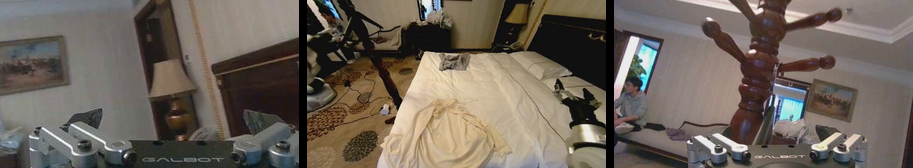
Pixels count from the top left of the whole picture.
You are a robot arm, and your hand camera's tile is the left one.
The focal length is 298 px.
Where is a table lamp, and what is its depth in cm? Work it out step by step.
Position in the image: (171, 91)
Endpoints: (155, 63), (190, 122)
Apparent size = √((190 − 155)² + (122 − 63)²) = 69 px
Real size ≈ 59.7 cm
Distance = focal length × real size ÷ apparent size = 298 × 59.7 ÷ 69 = 257.8 cm
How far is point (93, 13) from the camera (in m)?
3.892
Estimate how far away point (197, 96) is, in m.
2.722
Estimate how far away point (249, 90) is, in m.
1.969
